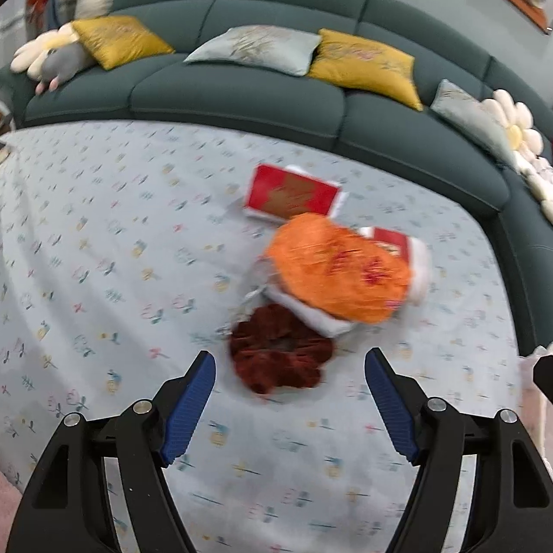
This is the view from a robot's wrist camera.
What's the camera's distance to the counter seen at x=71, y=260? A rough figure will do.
9 inches
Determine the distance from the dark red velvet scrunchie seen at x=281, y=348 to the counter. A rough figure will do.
9 inches
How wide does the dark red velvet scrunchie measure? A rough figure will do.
3 inches
